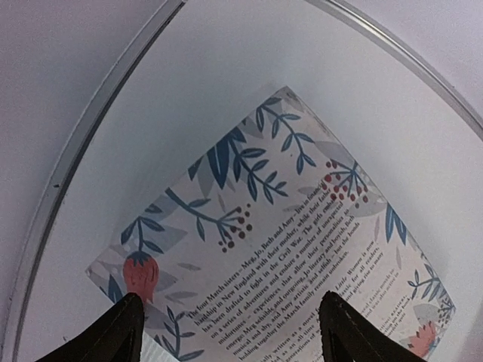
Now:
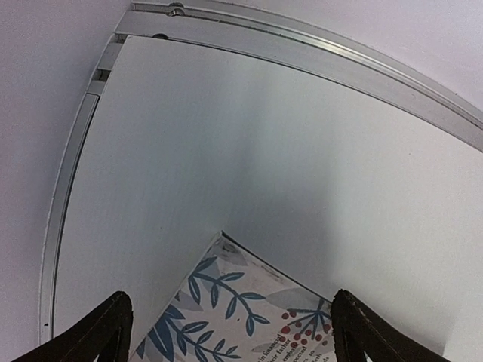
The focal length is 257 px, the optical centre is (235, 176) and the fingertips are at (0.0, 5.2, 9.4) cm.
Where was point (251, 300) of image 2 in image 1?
[303, 141]
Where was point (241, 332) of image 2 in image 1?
[292, 169]
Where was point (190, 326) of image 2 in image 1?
[249, 150]
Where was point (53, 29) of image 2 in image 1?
out of view
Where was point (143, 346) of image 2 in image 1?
[197, 165]
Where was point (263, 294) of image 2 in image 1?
[313, 139]
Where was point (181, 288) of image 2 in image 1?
[249, 115]
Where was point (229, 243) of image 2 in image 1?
[292, 92]
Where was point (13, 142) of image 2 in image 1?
out of view
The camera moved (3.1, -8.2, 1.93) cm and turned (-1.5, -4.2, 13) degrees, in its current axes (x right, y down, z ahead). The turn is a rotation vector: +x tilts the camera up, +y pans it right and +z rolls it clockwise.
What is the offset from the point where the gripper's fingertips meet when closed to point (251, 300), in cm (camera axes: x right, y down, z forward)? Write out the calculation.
In image 1: (303, 141)
Lens distortion: large, but it mostly cancels out here
Corrected for the turn = (303, 141) rotated by (1.5, 4.2, -13) degrees = (313, 116)
Parallax in y = 116 − 300 = -184 px
Pixels from centre = 116 − 176 = -60 px
Depth = (focal length × move down − pixels from centre × move ahead) ÷ parallax = (257 × (-8.2) − (-60) × 1.93) ÷ (-184) = (-2107.4 − (-115.8)) ÷ (-184) = -1991.6 ÷ (-184) = 10.8 cm
Right of the camera ≈ 0.7 cm
Down from the camera ≈ 5.7 cm
Offset = (right, down, depth) − fingertips = (0.7, 5.7, 10.8) − (0.0, 5.2, 9.4) = (0.7, 0.5, 1.4) cm
Would the fingertips close on that exact spot? maybe
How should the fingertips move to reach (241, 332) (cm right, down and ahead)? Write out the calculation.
In image 1: (292, 169)
Lens distortion: too large to triangulate
Estimated depth ≈ 9.8 cm
Right of the camera ≈ 0.3 cm
Down from the camera ≈ 6.8 cm
Offset = (right, down, depth) − fingertips = (0.3, 6.8, 9.8) − (0.0, 5.2, 9.4) = (0.3, 1.6, 0.4) cm
Would the fingertips close on that exact spot? maybe
